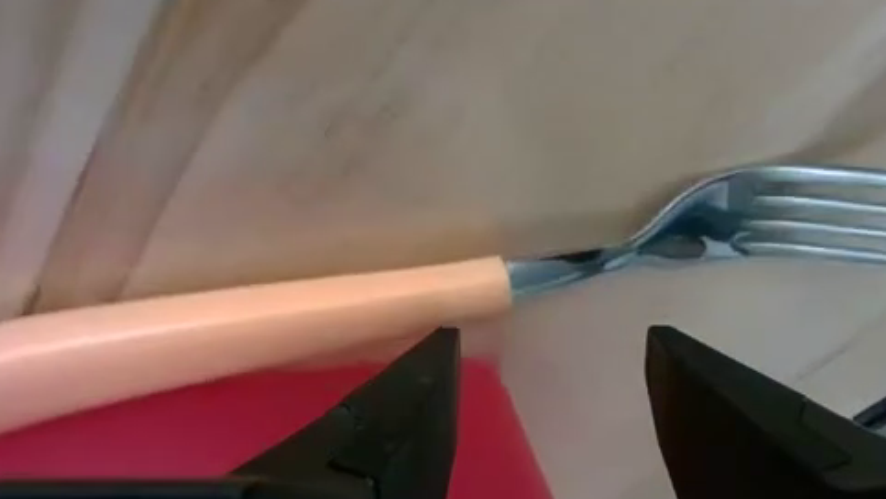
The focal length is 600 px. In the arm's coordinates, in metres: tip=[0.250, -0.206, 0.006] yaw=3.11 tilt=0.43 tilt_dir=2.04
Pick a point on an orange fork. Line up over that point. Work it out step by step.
Orange fork: at (463, 292)
Spot straight below the gripper: (533, 286)
Offset right in the picture ≈ -0.015 m
Offset up in the picture ≈ 0.004 m
Picture right, in the arm's axes = (cos(yaw), sin(yaw)) = (cos(3.11), sin(3.11)) = (-1.000, 0.032)
Picture up, in the arm's axes = (-sin(yaw), cos(yaw)) = (-0.032, -1.000)
Move = offset right × picture right + offset up × picture up = -0.015 × (-1.000, 0.032) + 0.004 × (-0.032, -1.000) = (0.015, -0.004) m
New position = tip + move = (0.250, -0.206) + (0.015, -0.004) = (0.265, -0.210) m
Length of the move = √(0.015² + (-0.004)²) = 0.016 m
Already lined up (within 0.02 m)? 0.016 < 0.02, so yes
